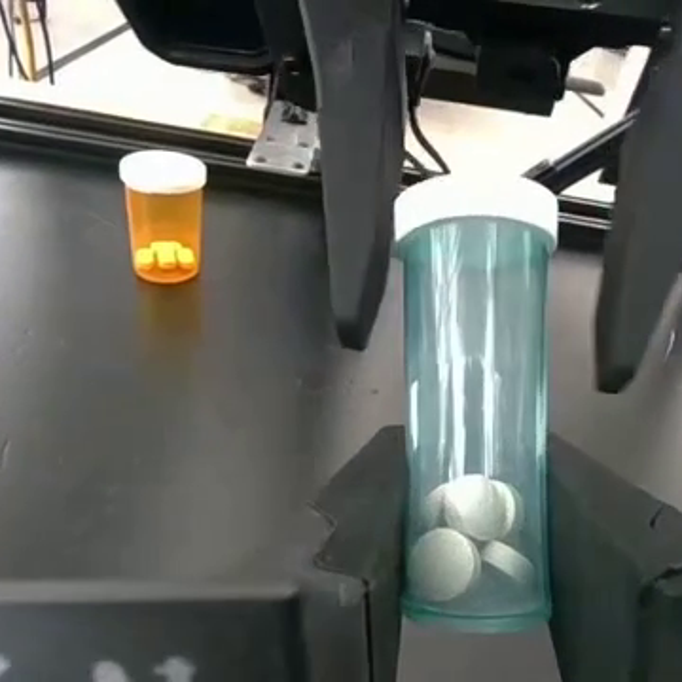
Suppose someone pokes the blue bottle @ (474,220) so it slides left in the picture; does it go away from the centre or toward the centre of the frame? toward the centre
Should a person facing the camera turn left to look at the white cap @ (160,171)? no
Would lifting the white cap @ (160,171) straight up in the picture leave it on the right side of the image? no
Towing the blue bottle @ (474,220) and the white cap @ (160,171) away from the lens together, is the white cap @ (160,171) the trailing one? no
